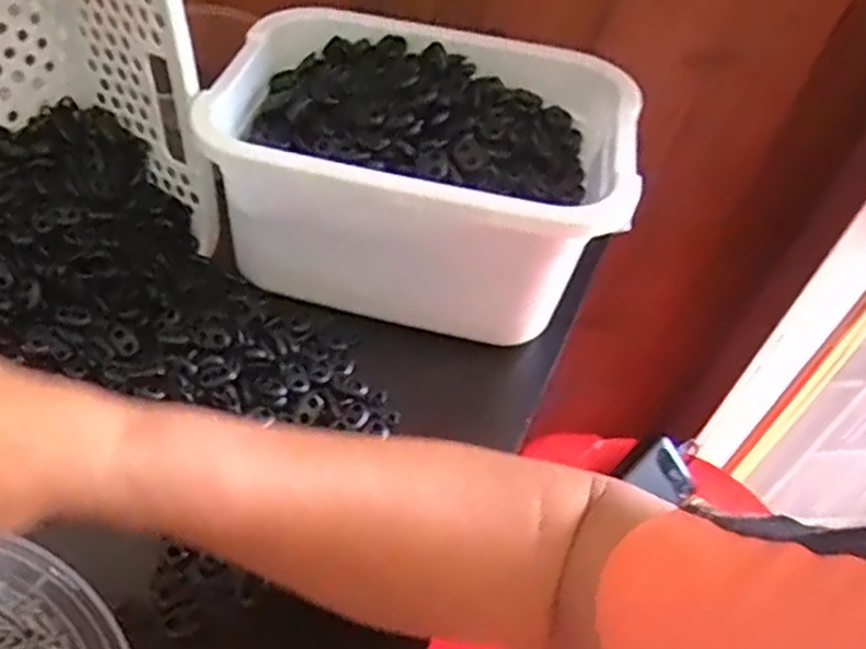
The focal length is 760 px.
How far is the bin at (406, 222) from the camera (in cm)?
49.5
